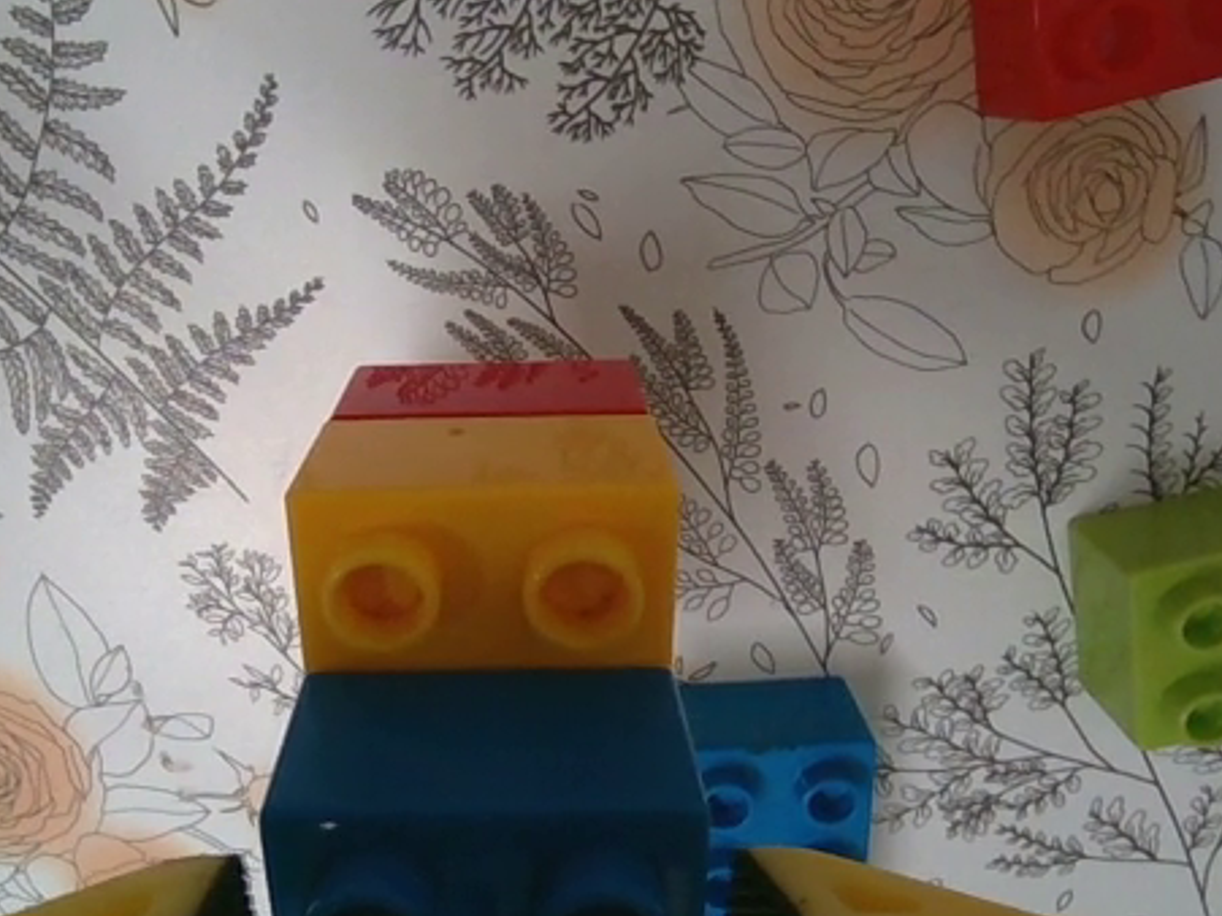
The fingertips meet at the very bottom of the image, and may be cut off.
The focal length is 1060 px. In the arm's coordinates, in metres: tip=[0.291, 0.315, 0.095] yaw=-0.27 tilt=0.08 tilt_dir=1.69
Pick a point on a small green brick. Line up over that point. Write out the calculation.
Small green brick: pixel (1209, 589)
Going straight down, the gripper lands at: (492, 903)
Gap right in the picture ≈ 0.099 m
Gap up in the picture ≈ 0.002 m
Picture right, in the arm's axes = (cos(yaw), sin(yaw)) = (cos(-0.27), sin(-0.27)) = (0.964, -0.267)
Picture up, in the arm's axes = (-sin(yaw), cos(yaw)) = (0.267, 0.964)
Move = gap right × picture right + gap up × picture up = 0.099 × (0.964, -0.267) + 0.002 × (0.267, 0.964) = (0.096, -0.025) m
Target = tip + move = (0.291, 0.315) + (0.096, -0.025) = (0.387, 0.290) m
Length of the move = √(0.096² + (-0.025)²) = 0.099 m
Already lined up (within 0.02 m)? 0.099 ≥ 0.02, so no
